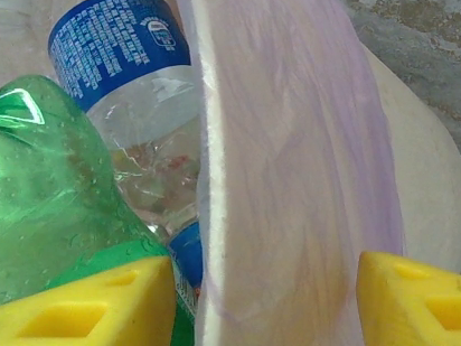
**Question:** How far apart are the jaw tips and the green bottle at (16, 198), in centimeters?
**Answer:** Around 6.7cm.

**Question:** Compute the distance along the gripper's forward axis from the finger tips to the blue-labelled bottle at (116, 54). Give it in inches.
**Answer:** Around 3.5in.

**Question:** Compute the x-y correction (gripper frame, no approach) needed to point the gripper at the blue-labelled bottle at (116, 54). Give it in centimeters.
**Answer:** Left: 5.5cm, up: 2.0cm.

